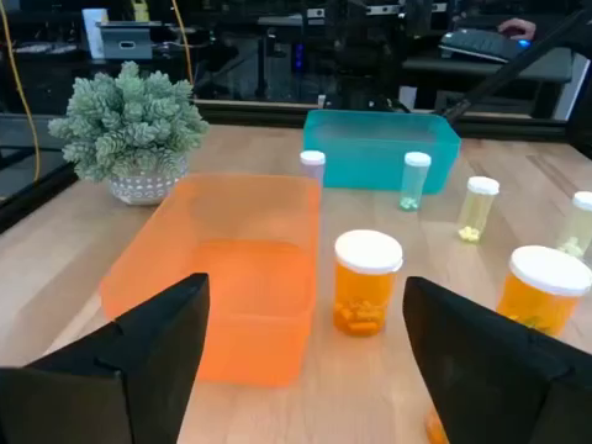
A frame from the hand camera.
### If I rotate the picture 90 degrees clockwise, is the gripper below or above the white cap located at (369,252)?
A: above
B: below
A

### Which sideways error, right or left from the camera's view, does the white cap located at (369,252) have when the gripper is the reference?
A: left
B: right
B

